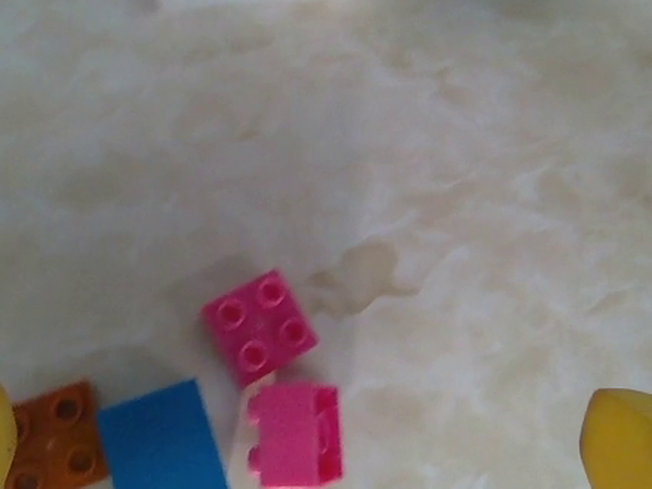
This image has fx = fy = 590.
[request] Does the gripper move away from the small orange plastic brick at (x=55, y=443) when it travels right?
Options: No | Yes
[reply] Yes
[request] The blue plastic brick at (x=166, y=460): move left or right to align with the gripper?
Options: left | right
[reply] right
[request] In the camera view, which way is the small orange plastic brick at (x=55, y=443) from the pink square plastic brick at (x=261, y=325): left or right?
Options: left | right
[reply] left
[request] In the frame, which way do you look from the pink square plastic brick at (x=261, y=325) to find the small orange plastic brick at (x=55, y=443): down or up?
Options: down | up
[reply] down
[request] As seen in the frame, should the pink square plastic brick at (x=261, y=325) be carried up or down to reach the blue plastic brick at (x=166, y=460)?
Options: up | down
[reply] down
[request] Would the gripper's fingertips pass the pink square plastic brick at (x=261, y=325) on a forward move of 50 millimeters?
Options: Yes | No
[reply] No
